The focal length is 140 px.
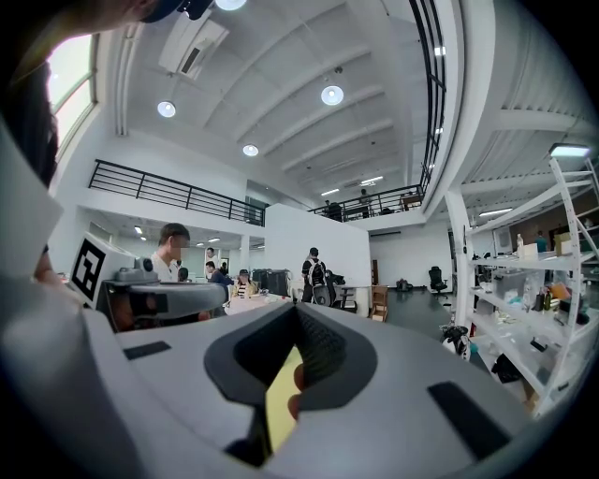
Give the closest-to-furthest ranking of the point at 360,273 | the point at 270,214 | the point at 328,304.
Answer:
the point at 328,304, the point at 360,273, the point at 270,214

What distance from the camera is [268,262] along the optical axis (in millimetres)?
5437

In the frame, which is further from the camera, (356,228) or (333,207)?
(333,207)

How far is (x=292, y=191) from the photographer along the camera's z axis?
25.945ft

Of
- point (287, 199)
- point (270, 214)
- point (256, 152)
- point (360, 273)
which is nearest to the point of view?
point (360, 273)

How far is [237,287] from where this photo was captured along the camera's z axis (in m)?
2.450

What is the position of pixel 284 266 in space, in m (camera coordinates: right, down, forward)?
(-0.483, 1.154, 4.905)

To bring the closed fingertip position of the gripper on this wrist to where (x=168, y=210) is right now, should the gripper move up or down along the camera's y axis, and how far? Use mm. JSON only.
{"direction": "up", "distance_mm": 701}

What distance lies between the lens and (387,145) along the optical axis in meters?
5.066

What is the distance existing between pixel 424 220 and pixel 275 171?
22.284 ft

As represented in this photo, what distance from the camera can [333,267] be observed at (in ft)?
12.377

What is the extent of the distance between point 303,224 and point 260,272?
228.3 cm

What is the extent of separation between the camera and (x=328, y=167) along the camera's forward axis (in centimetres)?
699.0

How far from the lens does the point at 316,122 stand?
4.477 m

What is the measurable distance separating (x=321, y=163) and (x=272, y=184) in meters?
2.699

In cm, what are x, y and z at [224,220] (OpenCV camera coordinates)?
(-251.1, -45.6, 449.2)

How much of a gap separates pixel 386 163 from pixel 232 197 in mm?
7556

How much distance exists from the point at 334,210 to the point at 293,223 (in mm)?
2155

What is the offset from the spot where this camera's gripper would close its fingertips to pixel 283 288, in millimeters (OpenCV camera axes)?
(-447, 1664, 4108)

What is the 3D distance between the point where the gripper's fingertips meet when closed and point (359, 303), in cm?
334.2

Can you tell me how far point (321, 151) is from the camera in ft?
18.765

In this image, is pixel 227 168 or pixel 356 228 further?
pixel 227 168

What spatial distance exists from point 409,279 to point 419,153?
5.005m

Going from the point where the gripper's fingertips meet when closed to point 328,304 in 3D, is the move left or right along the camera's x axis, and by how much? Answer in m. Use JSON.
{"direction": "right", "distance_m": 0.622}

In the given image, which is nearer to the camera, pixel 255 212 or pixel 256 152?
pixel 256 152

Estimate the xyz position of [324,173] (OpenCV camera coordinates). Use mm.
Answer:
(1485, -3358, 7443)

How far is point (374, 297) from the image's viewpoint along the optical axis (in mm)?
2714
